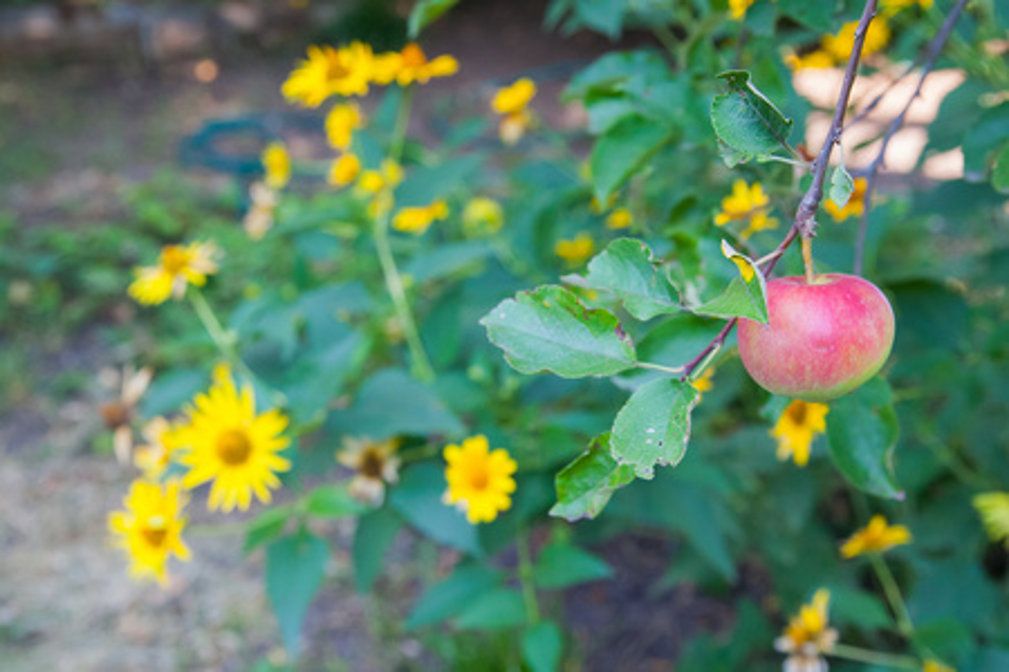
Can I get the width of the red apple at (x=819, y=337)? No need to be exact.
55mm

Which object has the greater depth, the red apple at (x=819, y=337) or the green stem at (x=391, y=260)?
the green stem

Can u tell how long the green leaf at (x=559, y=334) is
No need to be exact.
59mm

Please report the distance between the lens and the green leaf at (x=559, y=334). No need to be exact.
534mm

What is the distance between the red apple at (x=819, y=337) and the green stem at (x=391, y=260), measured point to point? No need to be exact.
530mm

